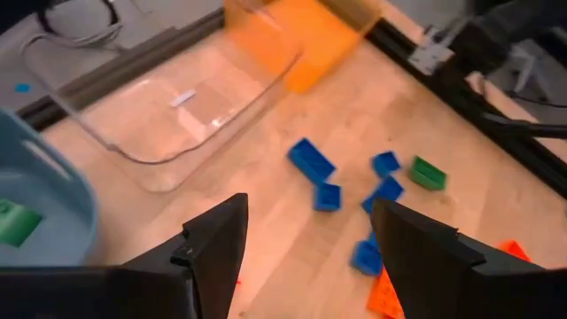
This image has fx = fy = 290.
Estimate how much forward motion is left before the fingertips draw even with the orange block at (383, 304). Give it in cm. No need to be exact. 16 cm.
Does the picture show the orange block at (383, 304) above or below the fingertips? Below.
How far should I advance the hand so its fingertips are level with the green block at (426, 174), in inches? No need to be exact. 13 in.
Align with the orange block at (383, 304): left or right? Right.
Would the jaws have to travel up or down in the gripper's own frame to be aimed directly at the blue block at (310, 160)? Down.
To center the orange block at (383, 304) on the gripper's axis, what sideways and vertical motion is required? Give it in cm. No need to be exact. 10 cm to the right, 22 cm down.
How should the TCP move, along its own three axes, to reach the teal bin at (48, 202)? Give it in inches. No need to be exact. 10 in to the left, 3 in down, 6 in forward.
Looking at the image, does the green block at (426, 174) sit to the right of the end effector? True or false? True.
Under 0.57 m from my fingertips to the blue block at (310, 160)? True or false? True.
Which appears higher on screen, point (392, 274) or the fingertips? The fingertips.
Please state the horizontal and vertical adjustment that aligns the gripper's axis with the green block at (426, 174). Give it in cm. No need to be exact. 21 cm to the right, 12 cm down.
